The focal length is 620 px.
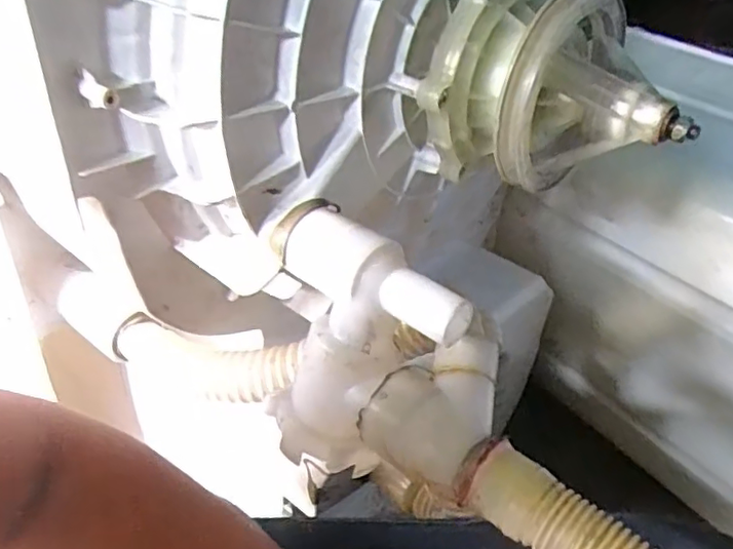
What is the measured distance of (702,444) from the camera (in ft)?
1.995

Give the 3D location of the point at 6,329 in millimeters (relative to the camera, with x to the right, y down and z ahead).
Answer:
(-302, 47, 522)

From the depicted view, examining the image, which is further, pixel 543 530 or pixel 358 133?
pixel 358 133

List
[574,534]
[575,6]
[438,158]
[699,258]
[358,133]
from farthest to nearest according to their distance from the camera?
[699,258]
[438,158]
[358,133]
[575,6]
[574,534]

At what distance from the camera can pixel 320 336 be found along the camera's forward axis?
0.328m

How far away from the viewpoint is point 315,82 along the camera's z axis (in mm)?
328

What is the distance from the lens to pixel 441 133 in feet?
1.158

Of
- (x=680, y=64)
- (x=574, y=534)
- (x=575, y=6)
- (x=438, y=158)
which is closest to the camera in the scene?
(x=574, y=534)

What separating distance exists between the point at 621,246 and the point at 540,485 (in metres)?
0.363

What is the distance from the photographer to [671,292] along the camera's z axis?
0.558 meters

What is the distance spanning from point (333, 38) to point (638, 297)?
1.356ft

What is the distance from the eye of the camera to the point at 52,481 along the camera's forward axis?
28.3cm

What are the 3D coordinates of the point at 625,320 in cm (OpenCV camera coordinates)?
(25.8, 4.6, 61.9)

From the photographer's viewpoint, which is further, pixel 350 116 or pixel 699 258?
pixel 699 258

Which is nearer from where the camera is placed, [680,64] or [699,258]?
[699,258]

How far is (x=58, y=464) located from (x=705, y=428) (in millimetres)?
566

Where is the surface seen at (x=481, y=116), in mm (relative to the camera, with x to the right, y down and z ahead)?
(66, -91, 357)

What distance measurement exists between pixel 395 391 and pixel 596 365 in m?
0.440

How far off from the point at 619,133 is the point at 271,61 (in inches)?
7.20

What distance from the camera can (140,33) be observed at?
28.5cm

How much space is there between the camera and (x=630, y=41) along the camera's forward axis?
27.24 inches

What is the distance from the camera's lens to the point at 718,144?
0.522 metres

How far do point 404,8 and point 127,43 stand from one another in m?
0.143
